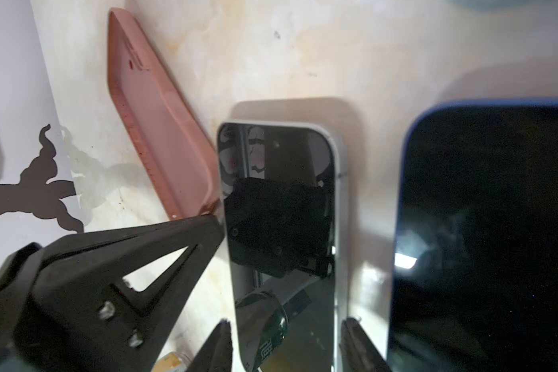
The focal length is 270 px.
(1) Relative to my fingertips, how far to the side is the bare phone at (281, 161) (centimeters)?
Solution: 0.3 cm to the left
(2) What distance along the pointing axis separates the jaws from the pink case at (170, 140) (centimeters)?
Solution: about 11.8 cm
(3) What planar move lines the claw up with the pink case, no forward motion (centimeters)?
Solution: 8.4 cm to the left, then 2.9 cm up
